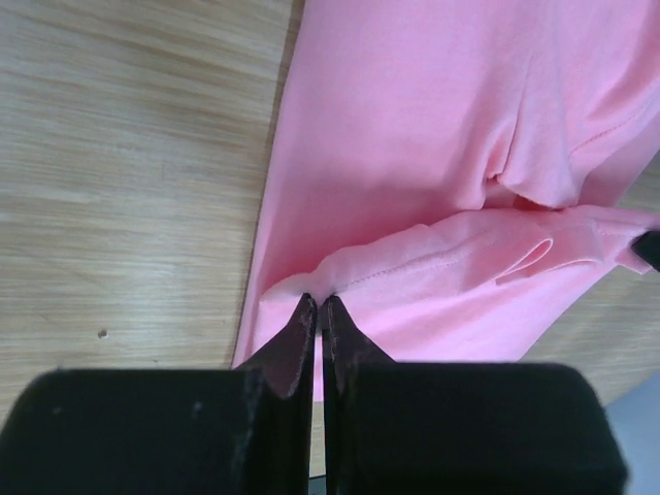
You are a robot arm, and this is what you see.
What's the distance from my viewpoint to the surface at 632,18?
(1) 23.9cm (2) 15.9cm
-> (2)
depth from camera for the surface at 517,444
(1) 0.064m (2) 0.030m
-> (2)
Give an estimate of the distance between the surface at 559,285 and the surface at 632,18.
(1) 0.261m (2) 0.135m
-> (2)
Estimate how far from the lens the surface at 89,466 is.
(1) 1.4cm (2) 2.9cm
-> (2)
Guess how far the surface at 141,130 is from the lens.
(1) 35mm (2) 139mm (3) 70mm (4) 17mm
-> (2)
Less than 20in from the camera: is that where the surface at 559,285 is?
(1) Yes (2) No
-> (1)
